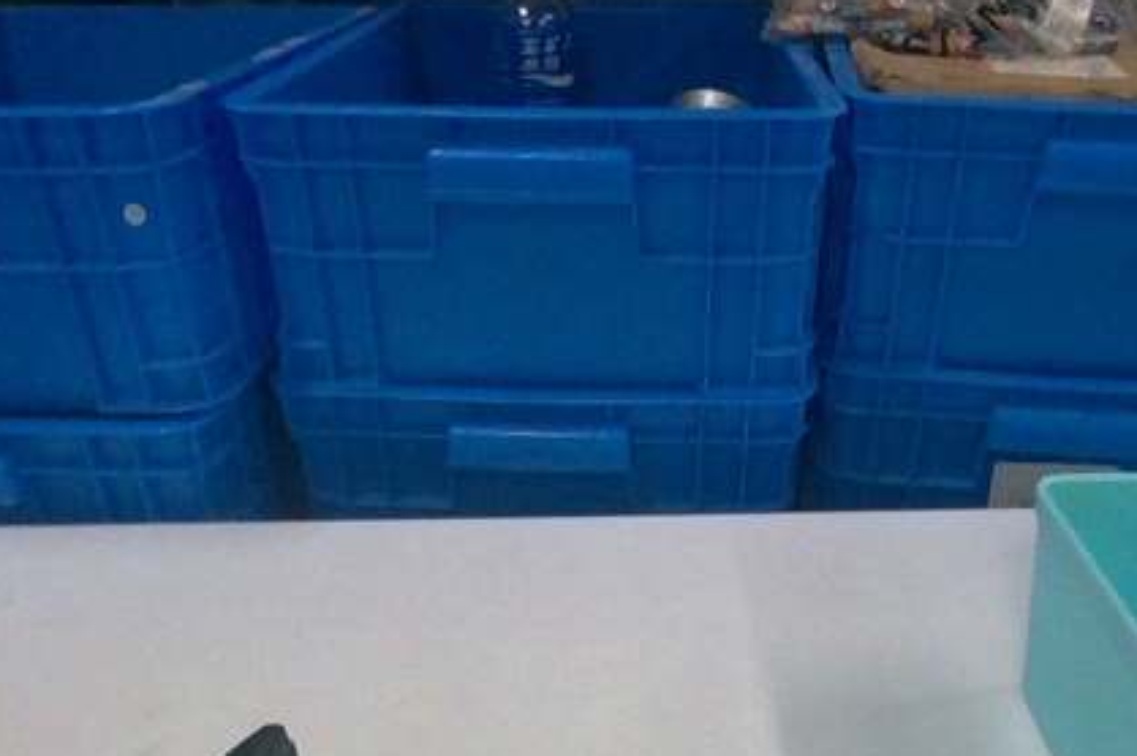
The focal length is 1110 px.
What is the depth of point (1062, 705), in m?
0.420
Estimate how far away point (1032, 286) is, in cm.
62.1
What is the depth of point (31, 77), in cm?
81.7
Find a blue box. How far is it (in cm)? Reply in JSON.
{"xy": [618, 240], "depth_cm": 57.2}
